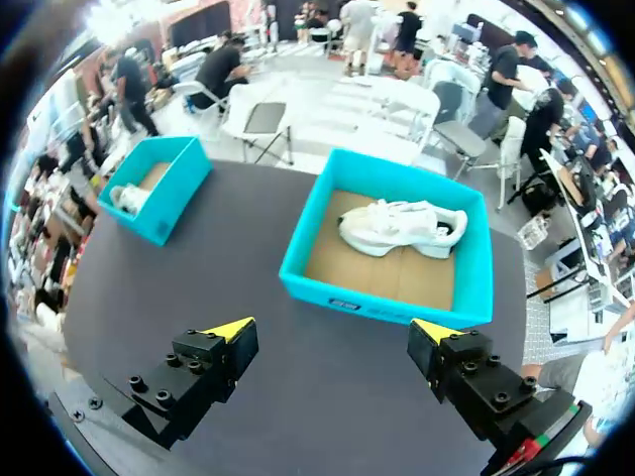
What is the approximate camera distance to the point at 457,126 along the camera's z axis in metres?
1.344

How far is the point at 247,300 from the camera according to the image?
0.428 meters

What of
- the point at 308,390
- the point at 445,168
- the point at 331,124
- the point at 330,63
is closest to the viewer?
the point at 308,390

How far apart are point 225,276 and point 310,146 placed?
165.2 cm

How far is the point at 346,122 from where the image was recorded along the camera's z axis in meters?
2.016

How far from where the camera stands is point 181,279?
449 millimetres

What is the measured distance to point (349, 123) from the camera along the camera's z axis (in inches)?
78.88

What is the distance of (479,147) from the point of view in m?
1.224

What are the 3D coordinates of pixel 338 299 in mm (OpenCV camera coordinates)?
(33, 97, 327)

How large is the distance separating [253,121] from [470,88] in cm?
182.3

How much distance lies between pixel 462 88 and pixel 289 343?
208.5 centimetres

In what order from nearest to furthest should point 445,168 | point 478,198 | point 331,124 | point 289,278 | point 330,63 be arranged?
point 289,278
point 478,198
point 445,168
point 331,124
point 330,63

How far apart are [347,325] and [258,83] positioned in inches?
70.01

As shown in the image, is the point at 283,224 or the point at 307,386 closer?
the point at 307,386

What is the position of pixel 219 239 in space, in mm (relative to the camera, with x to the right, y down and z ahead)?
(-248, 2, 499)

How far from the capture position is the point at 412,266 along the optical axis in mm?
451

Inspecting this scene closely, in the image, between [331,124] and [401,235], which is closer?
[401,235]

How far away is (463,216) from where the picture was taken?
0.371 metres

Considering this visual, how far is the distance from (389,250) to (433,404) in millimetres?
382

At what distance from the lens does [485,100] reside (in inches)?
43.51

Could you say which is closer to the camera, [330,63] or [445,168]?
[445,168]

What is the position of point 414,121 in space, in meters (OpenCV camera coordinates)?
(0.790, -0.992, 1.455)

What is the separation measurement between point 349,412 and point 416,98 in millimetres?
1494
